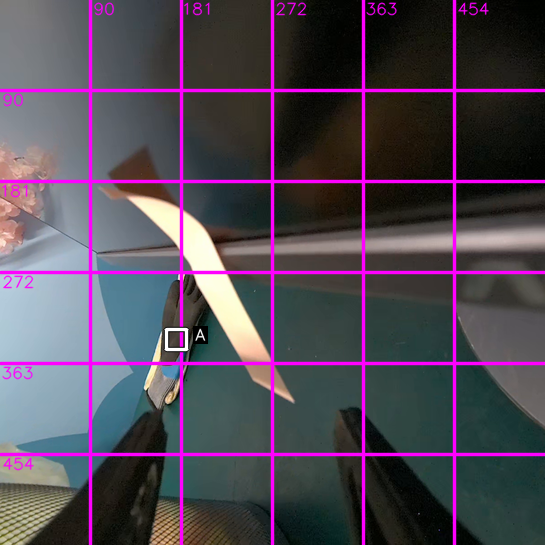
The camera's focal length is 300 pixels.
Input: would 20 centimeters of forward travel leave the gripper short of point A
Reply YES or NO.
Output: YES
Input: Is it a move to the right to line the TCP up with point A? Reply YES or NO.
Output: NO
